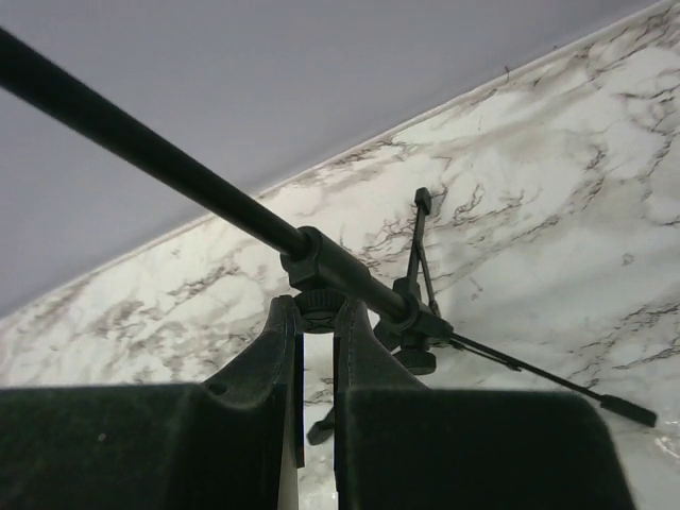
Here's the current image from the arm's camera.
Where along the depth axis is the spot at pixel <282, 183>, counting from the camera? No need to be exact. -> Looks like 0.42 metres.
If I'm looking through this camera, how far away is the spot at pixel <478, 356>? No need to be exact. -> About 0.26 metres.
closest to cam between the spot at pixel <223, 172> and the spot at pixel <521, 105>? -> That's the spot at pixel <521, 105>.
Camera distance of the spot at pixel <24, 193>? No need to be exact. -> The depth is 0.42 metres.
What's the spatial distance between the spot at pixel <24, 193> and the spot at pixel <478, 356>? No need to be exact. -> Estimated: 0.46 metres.
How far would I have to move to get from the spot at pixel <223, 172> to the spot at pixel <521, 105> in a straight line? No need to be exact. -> ~0.28 metres
